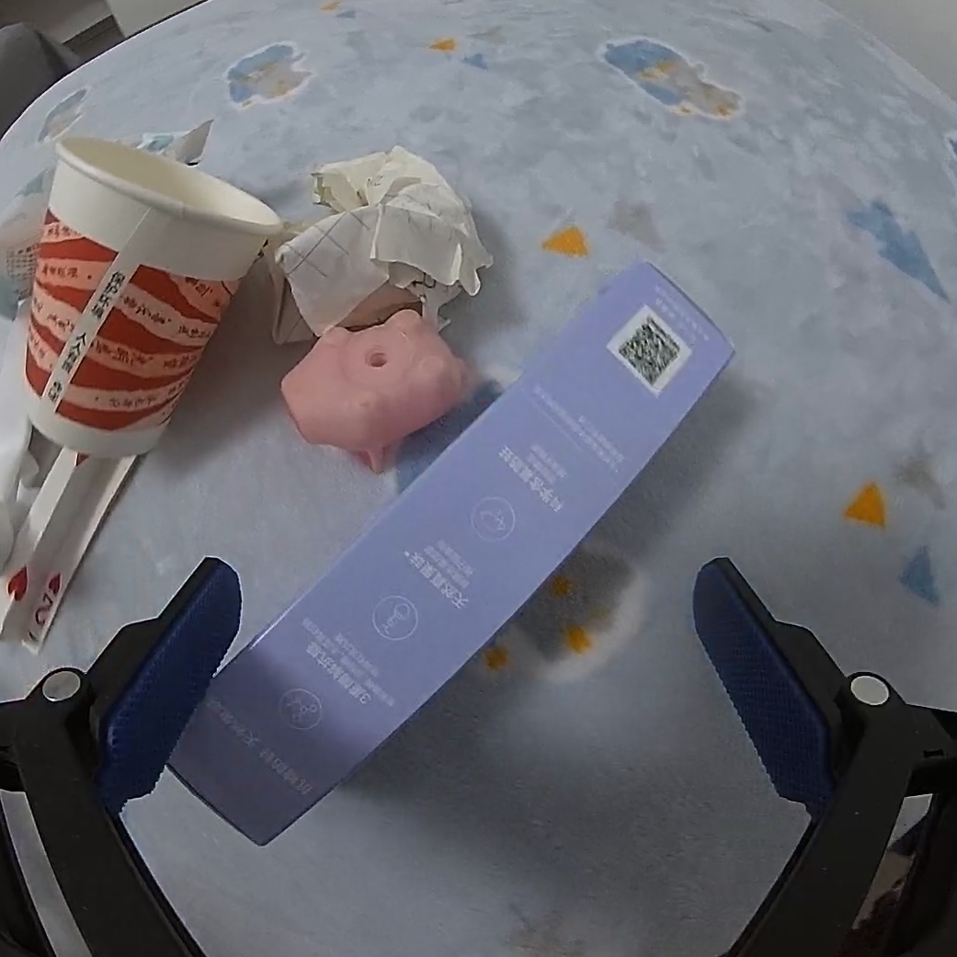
The red-patterned paper cup at x=145, y=250 doesn't move. Which way, right or left, does the pink toy at x=370, y=387 need to travel in the image to reach it? left
Quick check: is the pink toy at x=370, y=387 more than 0.8 inches wide? yes
